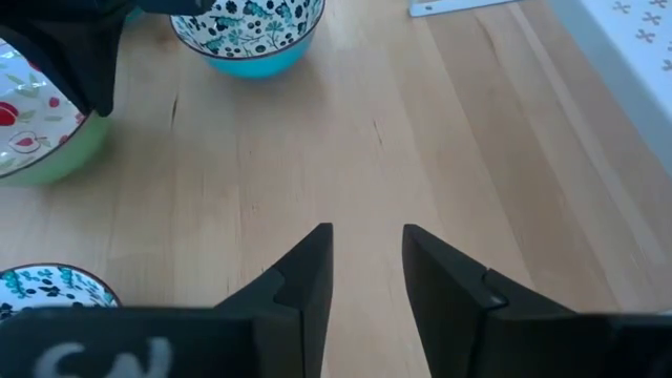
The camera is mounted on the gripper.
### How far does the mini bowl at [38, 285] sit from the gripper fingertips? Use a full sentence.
From the end effector fingertips to the mini bowl at [38, 285] it is 19.0 centimeters.

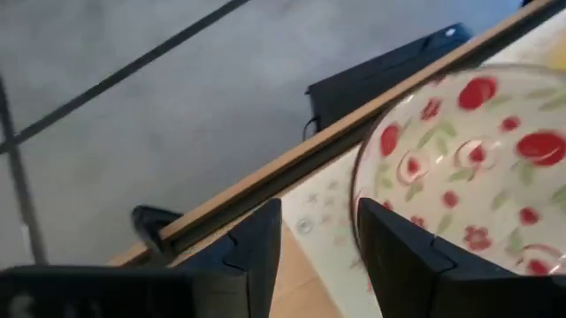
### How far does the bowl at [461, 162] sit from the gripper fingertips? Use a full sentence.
From the end effector fingertips to the bowl at [461, 162] it is 13.1 centimeters.

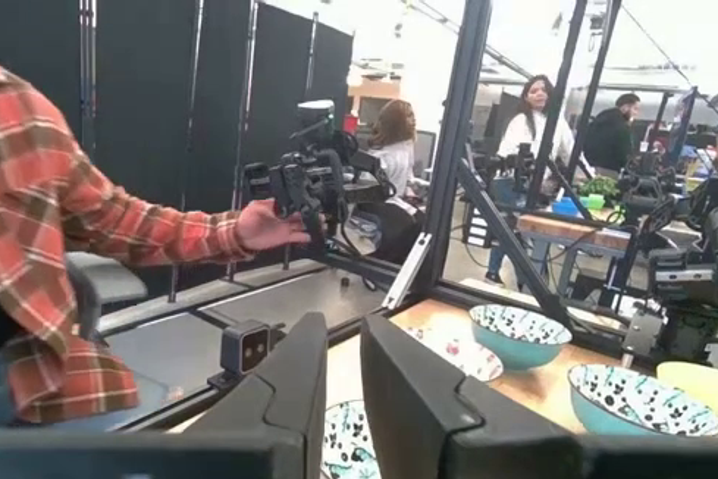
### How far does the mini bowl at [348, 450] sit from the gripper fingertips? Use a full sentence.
From the end effector fingertips to the mini bowl at [348, 450] it is 30.4 centimeters.

